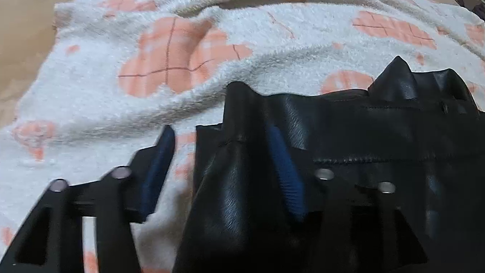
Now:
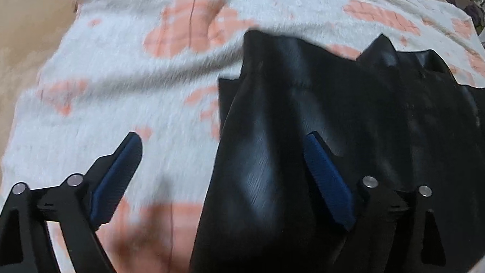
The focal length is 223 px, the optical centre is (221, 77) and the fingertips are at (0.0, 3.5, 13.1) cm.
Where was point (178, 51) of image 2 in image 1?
[154, 88]
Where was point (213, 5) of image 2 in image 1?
[196, 29]
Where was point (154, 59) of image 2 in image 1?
[127, 97]
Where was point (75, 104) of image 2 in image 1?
[47, 147]
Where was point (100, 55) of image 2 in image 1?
[74, 90]
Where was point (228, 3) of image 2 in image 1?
[217, 24]
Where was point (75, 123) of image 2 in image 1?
[47, 168]
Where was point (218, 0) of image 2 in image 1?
[203, 21]
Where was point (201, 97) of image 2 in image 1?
[177, 148]
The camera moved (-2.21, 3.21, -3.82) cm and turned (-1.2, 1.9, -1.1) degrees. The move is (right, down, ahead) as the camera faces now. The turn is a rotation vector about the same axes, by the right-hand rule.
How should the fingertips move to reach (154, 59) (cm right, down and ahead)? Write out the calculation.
Match in image 1: (127, 97)
Lens distortion: too large to triangulate
Depth ≈ 21.6 cm
Right of the camera ≈ -6.8 cm
Down from the camera ≈ -1.8 cm
Offset = (right, down, depth) - fingertips = (-6.8, -1.8, 21.6) - (0.0, 3.5, 13.1) = (-6.8, -5.3, 8.5) cm
Between the fingers? no
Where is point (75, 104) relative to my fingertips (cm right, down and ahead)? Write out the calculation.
Match in image 1: (47, 147)
Lens distortion: too large to triangulate
Depth ≈ 18.4 cm
Right of the camera ≈ -14.4 cm
Down from the camera ≈ 2.6 cm
Offset = (right, down, depth) - fingertips = (-14.4, 2.6, 18.4) - (0.0, 3.5, 13.1) = (-14.4, -0.9, 5.3) cm
Between the fingers? no
